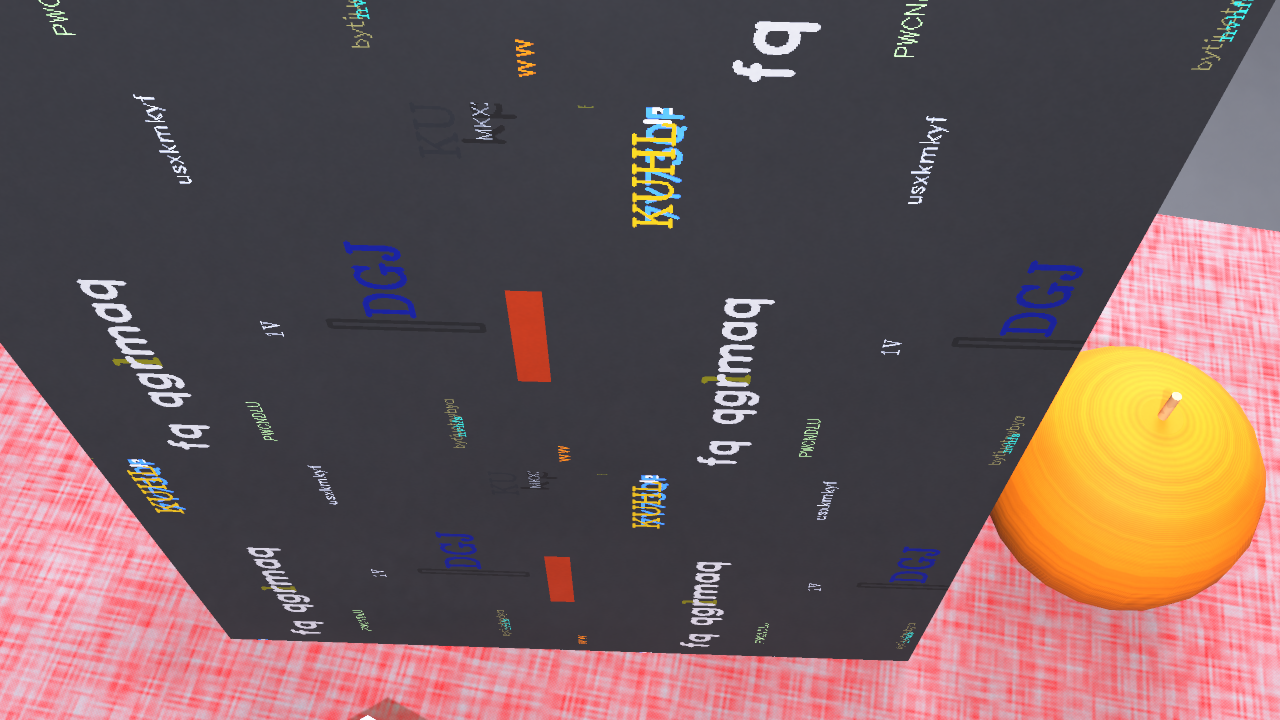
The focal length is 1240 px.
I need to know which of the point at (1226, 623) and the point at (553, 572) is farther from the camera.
point at (1226, 623)

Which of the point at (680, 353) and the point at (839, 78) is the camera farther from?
point at (680, 353)

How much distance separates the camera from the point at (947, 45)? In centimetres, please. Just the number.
16.1

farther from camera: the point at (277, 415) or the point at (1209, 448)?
point at (1209, 448)

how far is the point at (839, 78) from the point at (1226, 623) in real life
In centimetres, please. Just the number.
27.1

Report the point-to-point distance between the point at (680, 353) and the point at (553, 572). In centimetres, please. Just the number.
10.6

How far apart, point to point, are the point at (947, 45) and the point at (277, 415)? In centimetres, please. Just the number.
15.1

